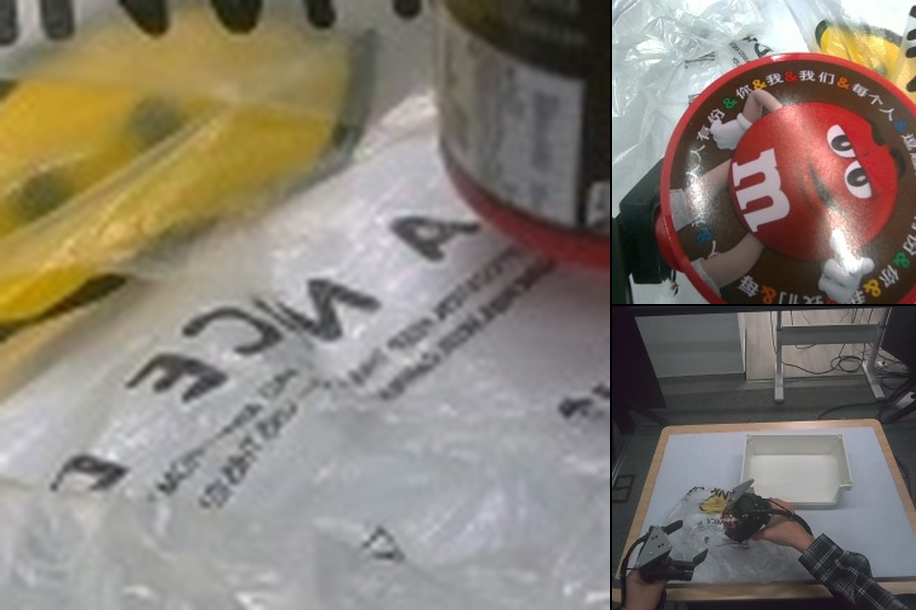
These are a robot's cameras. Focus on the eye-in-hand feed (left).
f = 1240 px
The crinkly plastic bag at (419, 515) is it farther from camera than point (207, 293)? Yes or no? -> no
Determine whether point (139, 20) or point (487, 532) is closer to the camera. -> Depth-wise, of point (139, 20) and point (487, 532), the nearer is point (487, 532).
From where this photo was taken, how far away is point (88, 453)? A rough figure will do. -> The estimated depth of point (88, 453) from the camera is 20 centimetres.
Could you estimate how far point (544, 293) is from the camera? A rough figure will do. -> Point (544, 293) sits 22 centimetres from the camera.
